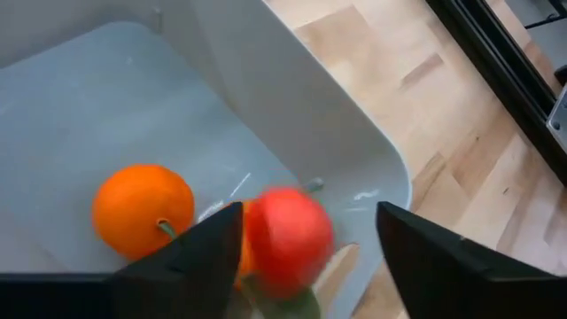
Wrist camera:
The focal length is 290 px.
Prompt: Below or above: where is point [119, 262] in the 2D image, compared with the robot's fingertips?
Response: Below.

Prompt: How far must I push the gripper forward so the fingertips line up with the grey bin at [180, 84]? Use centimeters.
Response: ~9.3 centimeters.

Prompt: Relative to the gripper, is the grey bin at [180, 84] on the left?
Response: Yes.

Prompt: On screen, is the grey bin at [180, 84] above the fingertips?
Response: Yes.

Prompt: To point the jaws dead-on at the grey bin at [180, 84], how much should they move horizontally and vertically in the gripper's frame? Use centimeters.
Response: 7.8 centimeters to the left; 4.0 centimeters up.

